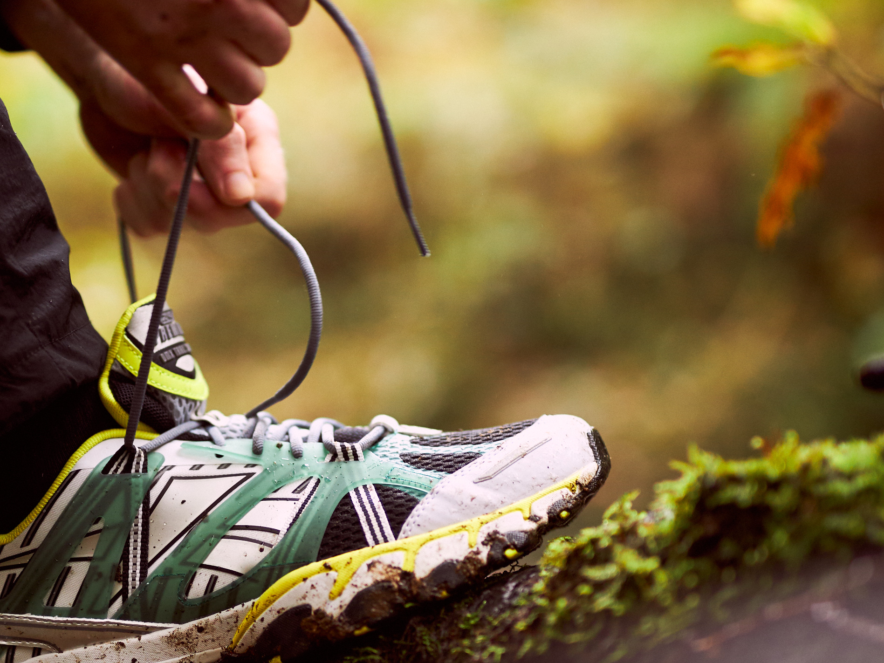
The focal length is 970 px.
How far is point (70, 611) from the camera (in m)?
0.386
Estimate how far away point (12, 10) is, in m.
0.526
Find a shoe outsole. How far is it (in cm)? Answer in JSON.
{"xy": [283, 627], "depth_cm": 35.1}
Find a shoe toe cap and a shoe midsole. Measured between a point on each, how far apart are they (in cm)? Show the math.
Shoe toe cap: at (515, 472), depth ≈ 37.6 cm
Shoe midsole: at (219, 627), depth ≈ 37.0 cm
Gap across the image ≈ 12.9 cm
Depth gap = 37.6 - 37.0 = 0.6 cm
Total distance = √(gap across the image² + depth gap²) = √(12.9² + 0.6²) = 12.9 cm
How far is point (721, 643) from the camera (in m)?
0.263
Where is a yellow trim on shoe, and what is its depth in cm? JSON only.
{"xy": [375, 550], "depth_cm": 35.0}
